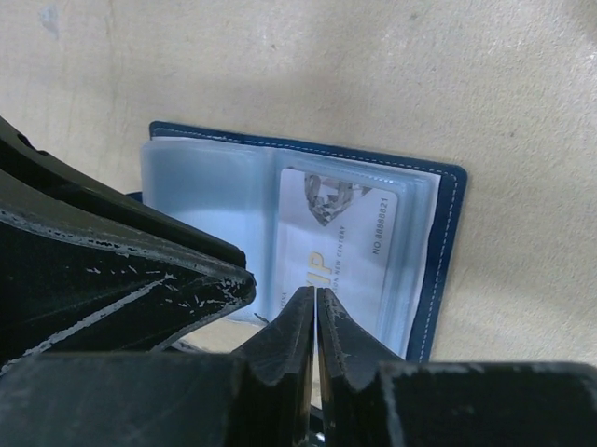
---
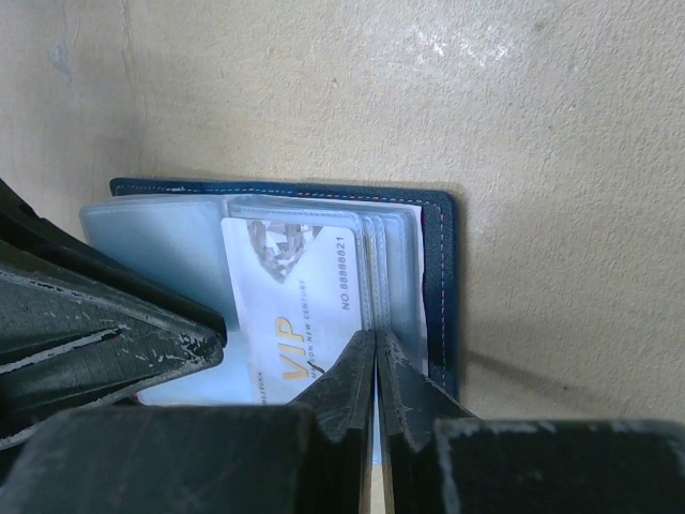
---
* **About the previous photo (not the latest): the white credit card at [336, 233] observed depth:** 18 centimetres
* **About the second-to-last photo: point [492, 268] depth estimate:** 16 centimetres
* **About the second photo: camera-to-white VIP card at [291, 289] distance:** 16 centimetres
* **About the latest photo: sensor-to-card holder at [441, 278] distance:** 14 centimetres
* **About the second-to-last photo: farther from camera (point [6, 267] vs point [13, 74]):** point [13, 74]
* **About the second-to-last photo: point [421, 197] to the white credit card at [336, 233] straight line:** 4 centimetres
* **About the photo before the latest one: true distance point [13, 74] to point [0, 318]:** 22 centimetres
